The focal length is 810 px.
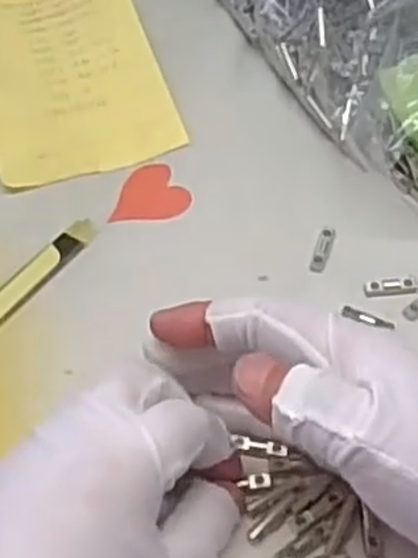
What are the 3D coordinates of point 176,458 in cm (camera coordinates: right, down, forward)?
(-1.1, 5.8, 27.5)

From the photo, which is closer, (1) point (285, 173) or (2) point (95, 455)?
(2) point (95, 455)

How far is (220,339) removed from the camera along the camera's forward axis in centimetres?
29.5

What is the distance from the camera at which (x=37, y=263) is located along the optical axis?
38.6cm

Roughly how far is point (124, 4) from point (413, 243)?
22.8 centimetres

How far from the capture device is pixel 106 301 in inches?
14.68

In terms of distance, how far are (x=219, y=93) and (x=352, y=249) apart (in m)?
0.124

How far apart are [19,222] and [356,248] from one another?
16.4 cm

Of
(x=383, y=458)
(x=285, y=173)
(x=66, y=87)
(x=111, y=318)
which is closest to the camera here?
(x=383, y=458)

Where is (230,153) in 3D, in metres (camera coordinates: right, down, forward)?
(0.011, -0.065, 0.414)

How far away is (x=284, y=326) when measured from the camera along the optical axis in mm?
286

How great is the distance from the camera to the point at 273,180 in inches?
15.95

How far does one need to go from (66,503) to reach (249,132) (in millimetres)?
228

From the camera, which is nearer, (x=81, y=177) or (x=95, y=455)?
(x=95, y=455)

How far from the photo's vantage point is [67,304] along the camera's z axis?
37.3 cm

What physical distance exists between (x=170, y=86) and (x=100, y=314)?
147mm

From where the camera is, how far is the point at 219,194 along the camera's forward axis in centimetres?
40.1

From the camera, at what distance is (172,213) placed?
15.67 inches

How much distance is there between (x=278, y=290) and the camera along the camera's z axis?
0.370m

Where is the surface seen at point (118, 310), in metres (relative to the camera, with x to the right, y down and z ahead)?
(-0.041, 0.014, 0.370)

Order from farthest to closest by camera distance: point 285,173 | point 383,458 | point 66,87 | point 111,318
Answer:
point 66,87
point 285,173
point 111,318
point 383,458

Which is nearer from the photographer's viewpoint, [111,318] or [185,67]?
[111,318]

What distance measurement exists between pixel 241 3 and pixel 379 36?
0.289ft
